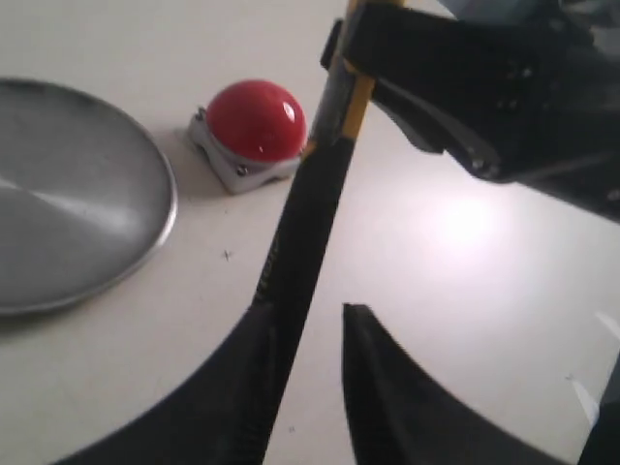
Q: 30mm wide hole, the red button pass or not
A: no
